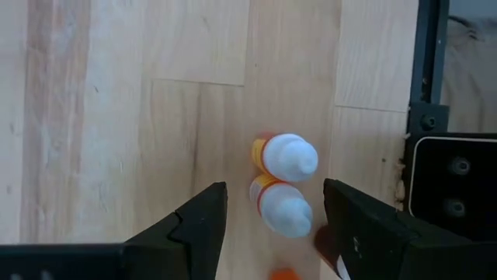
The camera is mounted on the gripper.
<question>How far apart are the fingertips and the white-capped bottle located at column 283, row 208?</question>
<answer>About 1.0 in.</answer>
